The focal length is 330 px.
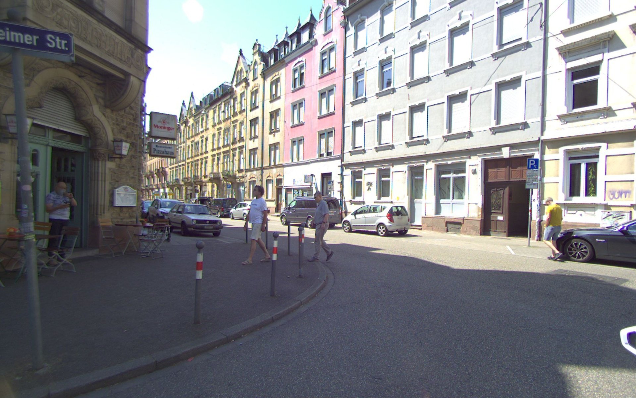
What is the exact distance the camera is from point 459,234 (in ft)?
51.5

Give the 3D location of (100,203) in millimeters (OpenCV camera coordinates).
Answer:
(-5718, 39, 8462)

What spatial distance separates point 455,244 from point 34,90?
1306 cm

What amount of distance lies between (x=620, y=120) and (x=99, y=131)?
695 inches

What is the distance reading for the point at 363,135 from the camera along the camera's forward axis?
23.4 metres

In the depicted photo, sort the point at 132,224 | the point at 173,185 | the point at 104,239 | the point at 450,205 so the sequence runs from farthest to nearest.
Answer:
the point at 173,185 > the point at 450,205 > the point at 132,224 > the point at 104,239

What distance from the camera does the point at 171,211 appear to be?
1573 centimetres

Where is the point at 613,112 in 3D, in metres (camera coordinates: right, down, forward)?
(11.36, -3.29, 12.63)

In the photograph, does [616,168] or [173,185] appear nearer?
[616,168]

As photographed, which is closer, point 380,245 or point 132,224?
point 132,224

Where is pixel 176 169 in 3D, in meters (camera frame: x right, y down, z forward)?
(-28.83, -6.16, 65.17)

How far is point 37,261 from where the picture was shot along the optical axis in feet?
22.2

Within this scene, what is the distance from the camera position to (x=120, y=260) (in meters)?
7.23

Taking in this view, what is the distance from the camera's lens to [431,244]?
12220mm

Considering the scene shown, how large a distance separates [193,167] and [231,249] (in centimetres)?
5139

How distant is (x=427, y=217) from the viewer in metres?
19.1

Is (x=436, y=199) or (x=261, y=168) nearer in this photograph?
(x=436, y=199)

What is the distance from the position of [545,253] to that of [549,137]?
6687mm

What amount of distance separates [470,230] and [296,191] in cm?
1724

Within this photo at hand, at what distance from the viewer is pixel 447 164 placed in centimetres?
1836

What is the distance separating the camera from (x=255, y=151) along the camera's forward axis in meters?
36.9

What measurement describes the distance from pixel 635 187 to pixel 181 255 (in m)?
15.9

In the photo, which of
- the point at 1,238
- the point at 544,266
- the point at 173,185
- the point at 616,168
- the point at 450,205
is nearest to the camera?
the point at 1,238
